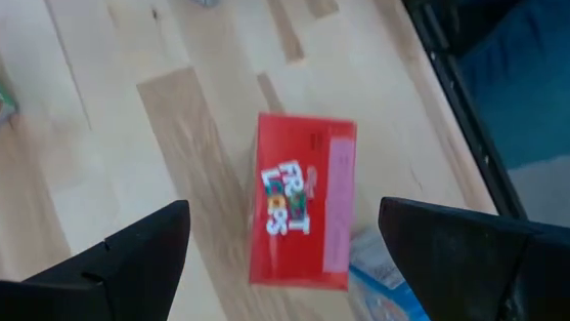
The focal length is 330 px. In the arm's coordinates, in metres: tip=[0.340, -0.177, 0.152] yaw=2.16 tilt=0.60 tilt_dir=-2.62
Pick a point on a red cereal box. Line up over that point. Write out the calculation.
Red cereal box: at (301, 200)
Spot straight below the gripper: (275, 219)
Error right in the image ≈ 0.011 m
Error up in the image ≈ 0.007 m
Image right, in the arm's axes = (cos(yaw), sin(yaw)) = (cos(2.16), sin(2.16)) = (-0.556, 0.831)
Image up, in the arm's axes = (-sin(yaw), cos(yaw)) = (-0.831, -0.556)
Move = error right * image right + error up * image up = 0.011 * (-0.556, 0.831) + 0.007 * (-0.831, -0.556) = (-0.012, 0.005) m
Target = tip + move = (0.340, -0.177) + (-0.012, 0.005) = (0.328, -0.172) m
Distance to move = sqrt((-0.012)^2 + 0.005^2) = 0.013 m
Lined up before the move (within 0.02 m)? 0.013 < 0.02, so yes
